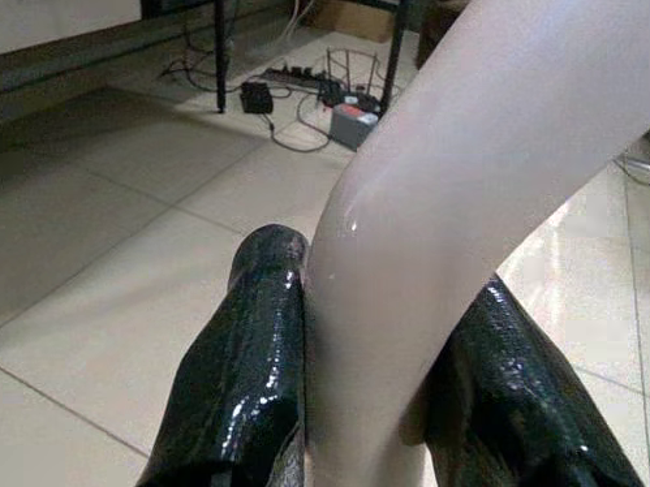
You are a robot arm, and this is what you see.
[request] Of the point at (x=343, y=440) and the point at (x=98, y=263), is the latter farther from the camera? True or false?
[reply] True.
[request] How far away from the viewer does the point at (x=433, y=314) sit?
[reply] About 0.063 metres.
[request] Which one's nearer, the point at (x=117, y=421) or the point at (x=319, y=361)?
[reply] The point at (x=319, y=361).
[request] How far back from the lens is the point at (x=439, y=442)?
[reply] About 0.065 metres.
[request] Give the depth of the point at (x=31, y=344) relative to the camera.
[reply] About 0.852 metres.
